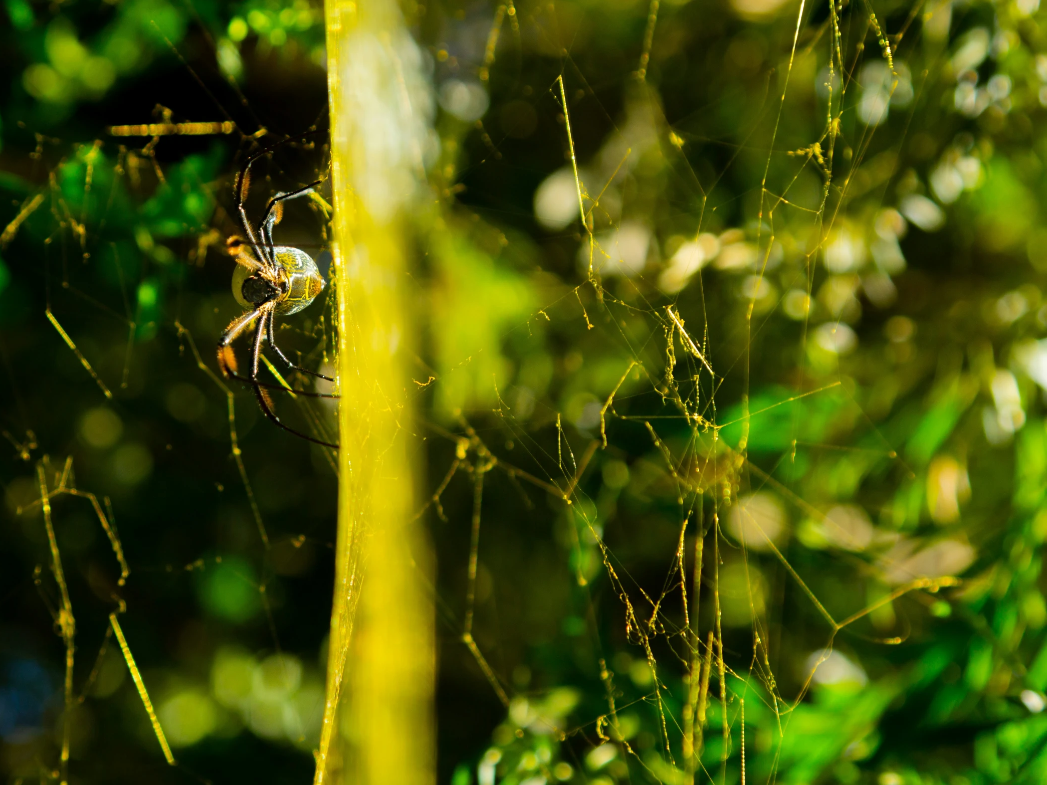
Operator: Depth to the golden orb weaver spider near column 268, row 297, please. Measure in metres. Reply in plain English.
Robot: The camera is separated from the golden orb weaver spider near column 268, row 297 by 0.203 m.
